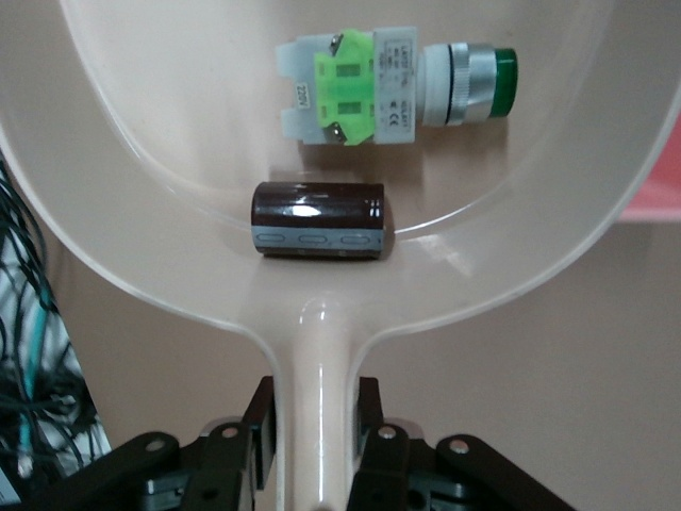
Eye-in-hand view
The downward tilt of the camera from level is 71°.
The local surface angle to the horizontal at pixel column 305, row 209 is 25°.
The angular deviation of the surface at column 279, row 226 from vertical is 86°.
